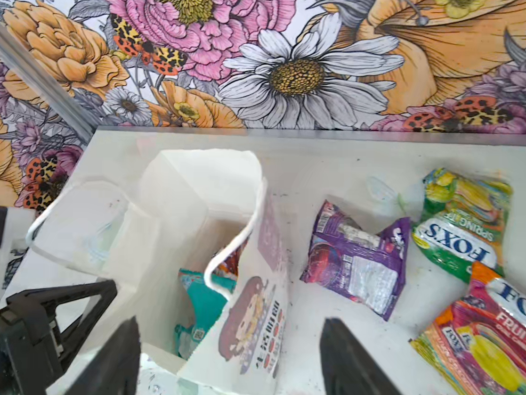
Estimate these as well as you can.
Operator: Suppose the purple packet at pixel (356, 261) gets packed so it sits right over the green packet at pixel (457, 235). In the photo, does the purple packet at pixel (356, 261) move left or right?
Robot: Right
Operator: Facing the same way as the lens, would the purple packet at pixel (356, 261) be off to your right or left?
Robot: Right
